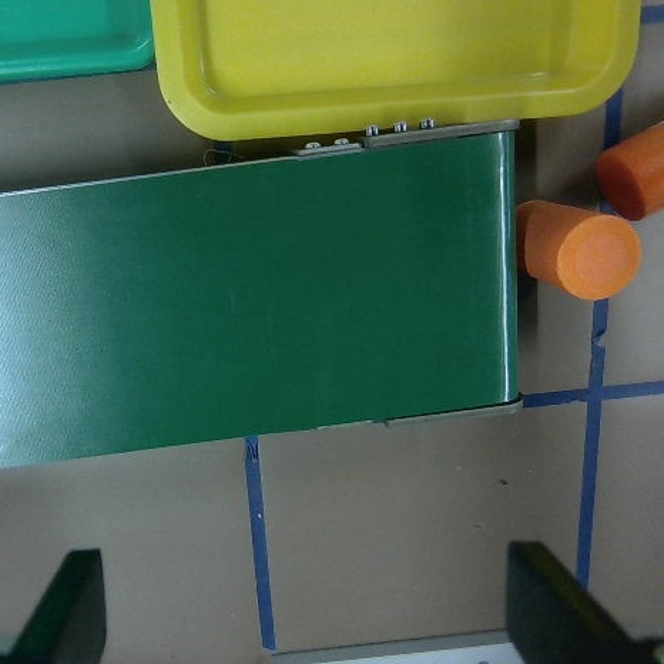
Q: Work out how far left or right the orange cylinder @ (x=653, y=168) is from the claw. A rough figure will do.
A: Looks like 21 centimeters to the right.
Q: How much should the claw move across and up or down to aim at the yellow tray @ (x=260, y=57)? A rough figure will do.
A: 1 centimeter to the left and 19 centimeters up, then it's aligned.
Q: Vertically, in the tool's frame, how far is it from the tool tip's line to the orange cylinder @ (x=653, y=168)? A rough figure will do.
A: 12 centimeters up.
